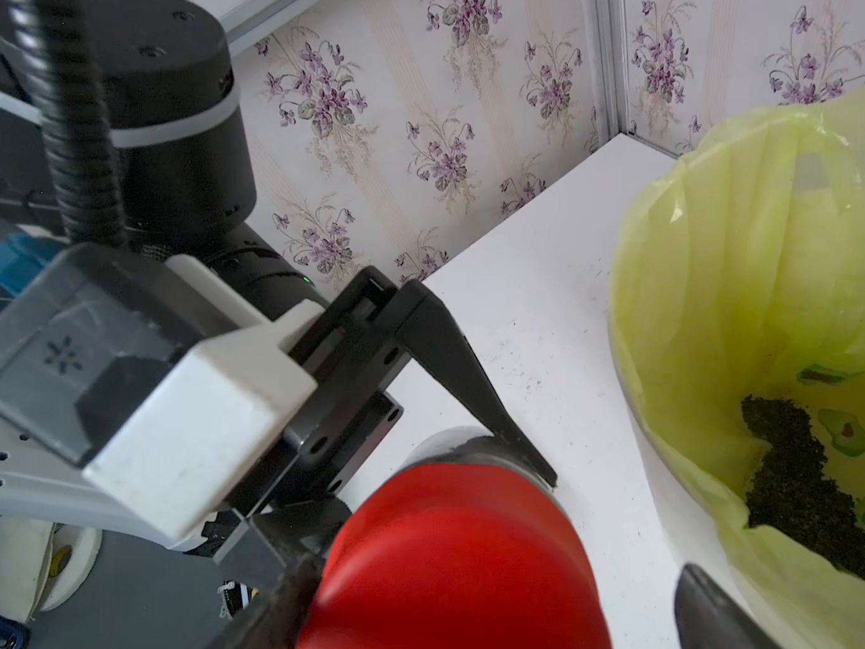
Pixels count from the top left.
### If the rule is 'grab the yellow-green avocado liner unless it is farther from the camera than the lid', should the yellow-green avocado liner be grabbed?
no

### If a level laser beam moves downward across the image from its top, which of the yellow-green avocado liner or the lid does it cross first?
the yellow-green avocado liner

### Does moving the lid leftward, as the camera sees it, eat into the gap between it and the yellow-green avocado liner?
no

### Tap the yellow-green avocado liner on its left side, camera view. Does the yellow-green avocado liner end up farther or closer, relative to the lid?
farther

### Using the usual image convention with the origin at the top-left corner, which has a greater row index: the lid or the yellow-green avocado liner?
the lid

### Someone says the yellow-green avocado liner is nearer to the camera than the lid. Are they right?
no

